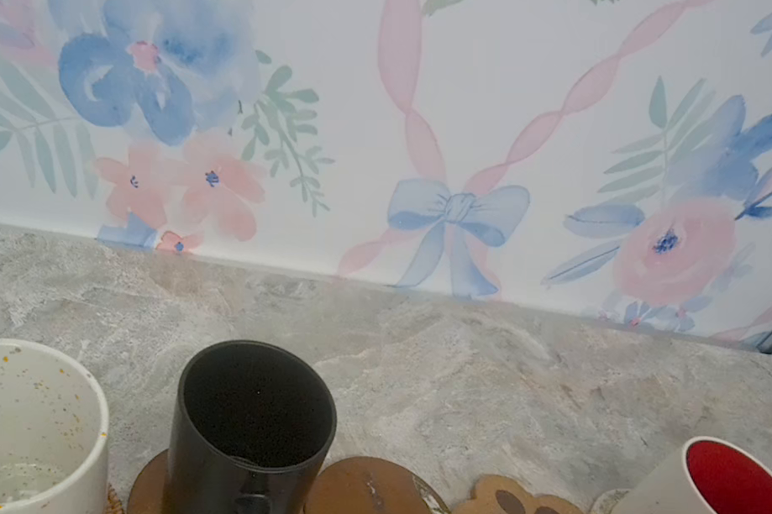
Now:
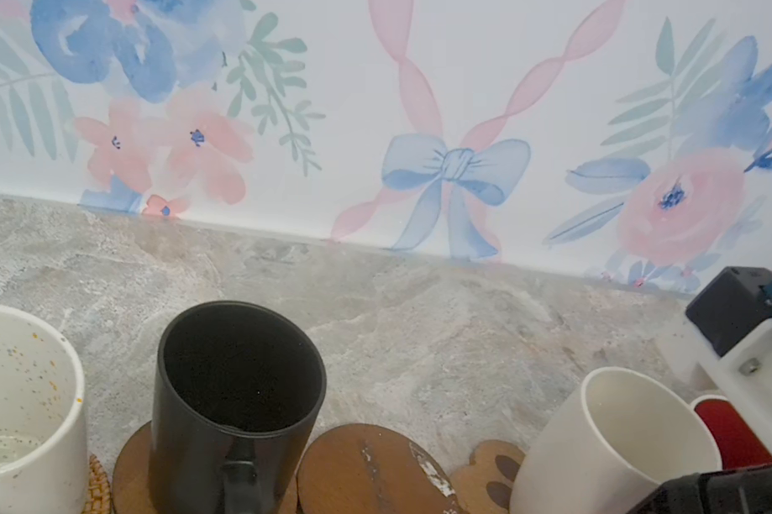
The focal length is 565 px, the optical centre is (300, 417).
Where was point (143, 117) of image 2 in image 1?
[161, 158]
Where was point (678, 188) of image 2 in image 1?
[671, 234]
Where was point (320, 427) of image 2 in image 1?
[328, 461]
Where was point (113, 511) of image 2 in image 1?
out of view
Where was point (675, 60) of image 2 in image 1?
[668, 116]
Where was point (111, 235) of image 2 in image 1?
[127, 269]
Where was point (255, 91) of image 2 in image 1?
[269, 137]
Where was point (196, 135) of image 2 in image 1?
[211, 176]
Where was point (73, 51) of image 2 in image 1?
[97, 97]
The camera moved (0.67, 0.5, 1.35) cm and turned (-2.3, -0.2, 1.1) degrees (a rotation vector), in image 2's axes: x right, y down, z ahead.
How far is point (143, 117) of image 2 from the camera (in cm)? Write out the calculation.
Same point in image 1: (161, 158)
Lens distortion: small, but non-square pixels can throw off triangulation
Depth ≈ 45.6 cm
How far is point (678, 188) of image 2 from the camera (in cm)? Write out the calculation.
Same point in image 1: (671, 234)
Lens distortion: small, but non-square pixels can throw off triangulation
Depth ≈ 58.0 cm
